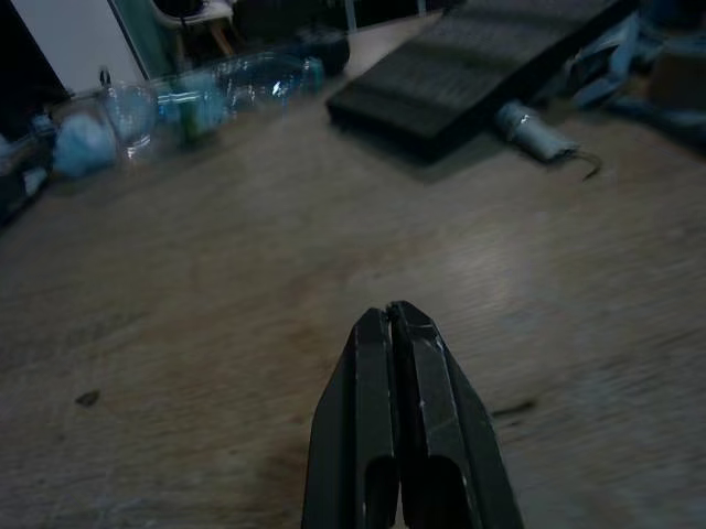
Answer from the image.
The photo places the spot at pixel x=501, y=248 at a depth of twenty-four centimetres.
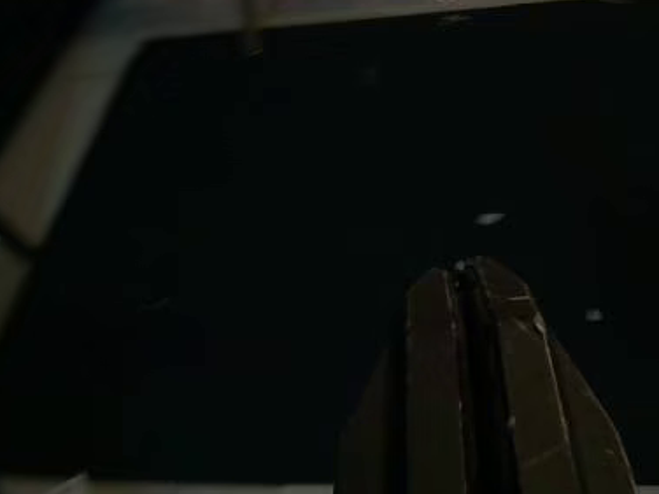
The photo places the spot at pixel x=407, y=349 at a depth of eight centimetres.
